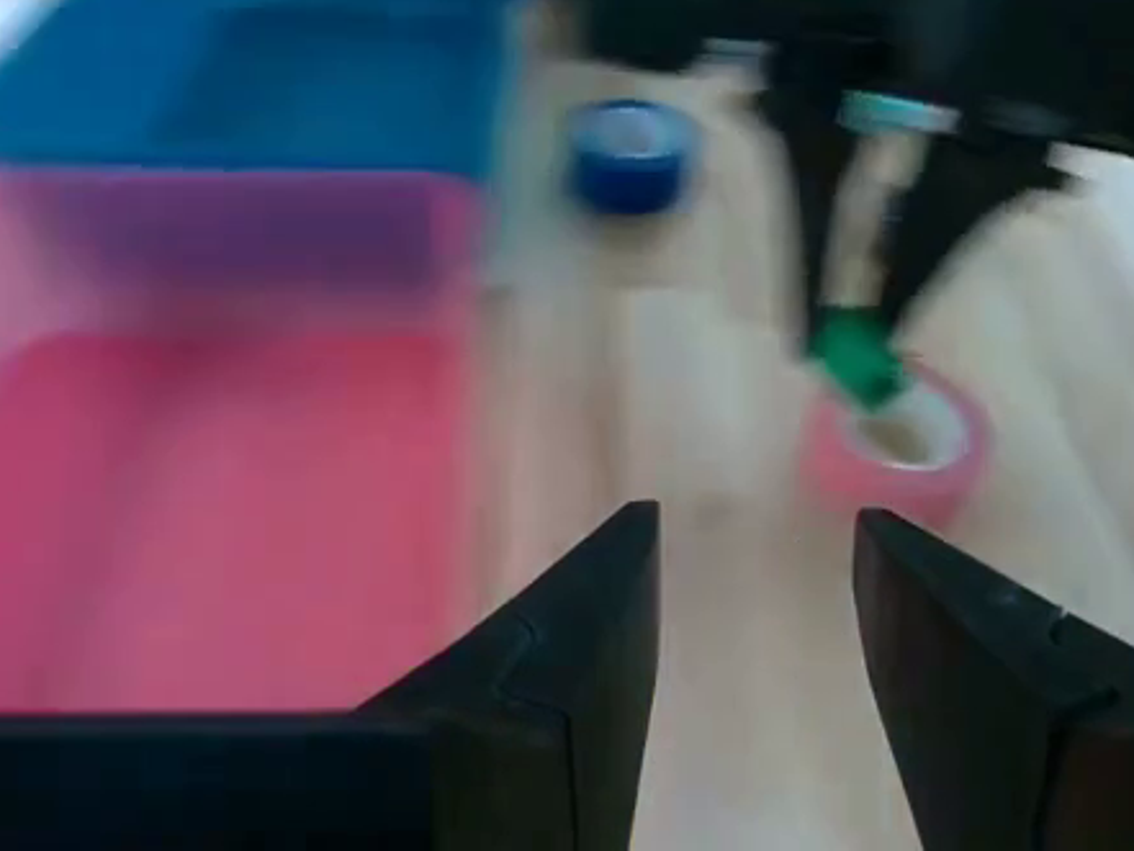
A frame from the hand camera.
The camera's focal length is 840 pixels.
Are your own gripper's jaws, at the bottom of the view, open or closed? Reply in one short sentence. My jaws are open.
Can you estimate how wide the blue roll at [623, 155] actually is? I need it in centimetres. 5.8
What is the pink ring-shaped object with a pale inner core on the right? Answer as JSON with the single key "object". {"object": "roll of tape"}
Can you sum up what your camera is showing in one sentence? A blurry view of a pale wooden surface with a pink bin, a blue bin, a blue roll and a pink roll of tape, while another dark gripper holds a small green object and my own jaws show in the foreground.
